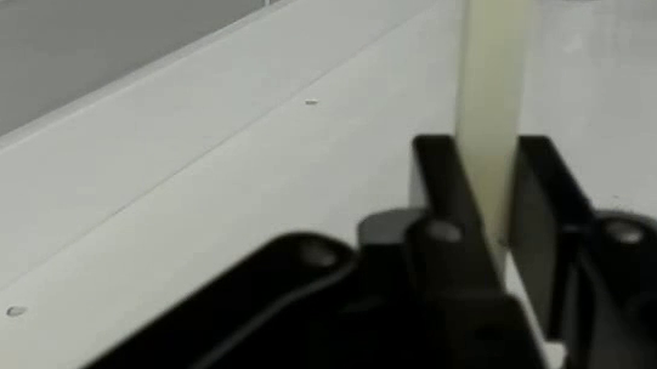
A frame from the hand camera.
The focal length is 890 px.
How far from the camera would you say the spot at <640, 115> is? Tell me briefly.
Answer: 0.912 m.
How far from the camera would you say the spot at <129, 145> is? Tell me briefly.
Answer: 0.749 m.
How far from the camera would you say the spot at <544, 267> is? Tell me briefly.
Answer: 0.143 m.
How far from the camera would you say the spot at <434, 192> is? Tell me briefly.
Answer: 0.145 m.
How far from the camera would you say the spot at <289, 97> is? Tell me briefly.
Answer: 0.966 m.
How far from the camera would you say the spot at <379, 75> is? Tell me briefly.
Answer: 1.024 m.
